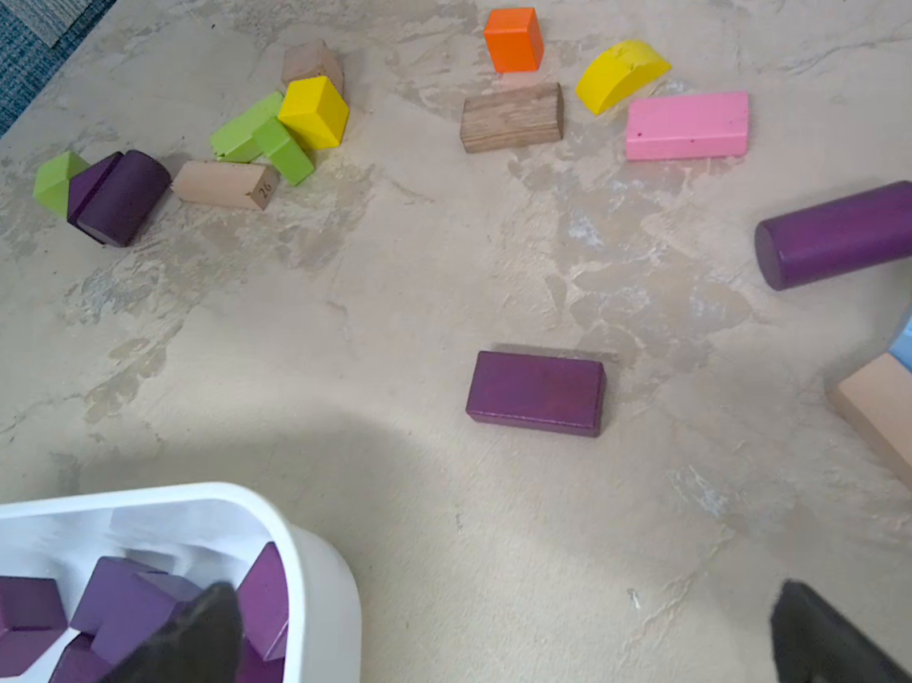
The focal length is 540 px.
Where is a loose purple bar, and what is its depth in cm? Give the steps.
Position in the image: (534, 393)
Opposite edges: (472, 379), (604, 398)
Span in pixels = sqrt((604 - 472)^2 + (398 - 379)^2) = 133 px
Real span: about 6.1 cm
Depth = focal length * real span / span in pixels = 540 * 6.1 / 133 = 24.8 cm
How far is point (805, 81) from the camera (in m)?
0.29
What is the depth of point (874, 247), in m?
0.22
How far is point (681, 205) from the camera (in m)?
0.28
